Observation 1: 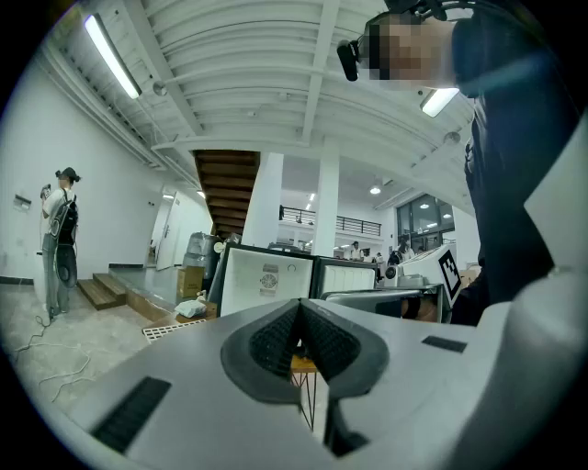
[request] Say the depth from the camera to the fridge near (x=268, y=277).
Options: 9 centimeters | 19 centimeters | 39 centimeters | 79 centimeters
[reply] 79 centimeters
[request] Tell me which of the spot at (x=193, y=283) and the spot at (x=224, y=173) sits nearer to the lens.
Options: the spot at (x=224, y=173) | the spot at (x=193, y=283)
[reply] the spot at (x=193, y=283)
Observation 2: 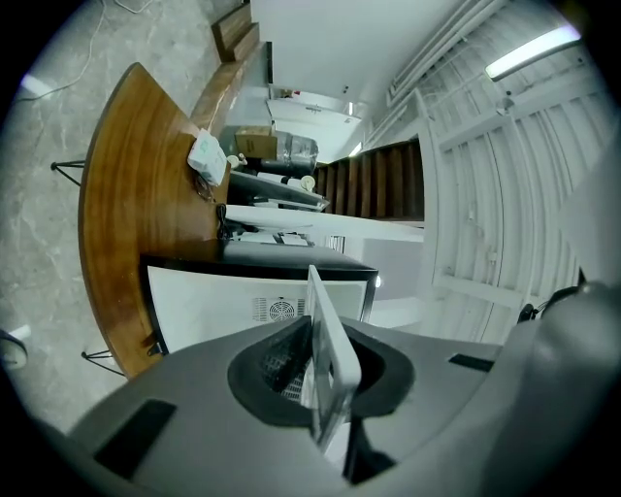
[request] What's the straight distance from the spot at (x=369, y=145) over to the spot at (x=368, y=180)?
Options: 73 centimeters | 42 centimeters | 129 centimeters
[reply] 129 centimeters
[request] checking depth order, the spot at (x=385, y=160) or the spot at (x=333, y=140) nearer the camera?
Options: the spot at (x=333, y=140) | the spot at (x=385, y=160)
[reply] the spot at (x=385, y=160)
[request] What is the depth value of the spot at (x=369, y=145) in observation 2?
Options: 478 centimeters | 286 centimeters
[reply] 286 centimeters
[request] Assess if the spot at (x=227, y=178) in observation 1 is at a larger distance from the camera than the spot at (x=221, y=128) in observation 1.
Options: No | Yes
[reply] Yes
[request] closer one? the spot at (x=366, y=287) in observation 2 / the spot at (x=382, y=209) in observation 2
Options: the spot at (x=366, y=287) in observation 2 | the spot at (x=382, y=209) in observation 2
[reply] the spot at (x=366, y=287) in observation 2
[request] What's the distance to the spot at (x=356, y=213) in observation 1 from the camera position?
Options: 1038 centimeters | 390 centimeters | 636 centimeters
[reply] 636 centimeters
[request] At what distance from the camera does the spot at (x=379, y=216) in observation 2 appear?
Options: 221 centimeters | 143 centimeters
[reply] 221 centimeters
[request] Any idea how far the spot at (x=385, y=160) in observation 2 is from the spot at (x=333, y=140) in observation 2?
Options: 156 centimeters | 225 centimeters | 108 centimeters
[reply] 225 centimeters
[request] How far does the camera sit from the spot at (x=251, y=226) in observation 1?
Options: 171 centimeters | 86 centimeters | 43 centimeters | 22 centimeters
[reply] 171 centimeters
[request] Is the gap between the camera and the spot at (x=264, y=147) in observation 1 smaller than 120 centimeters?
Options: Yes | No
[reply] No
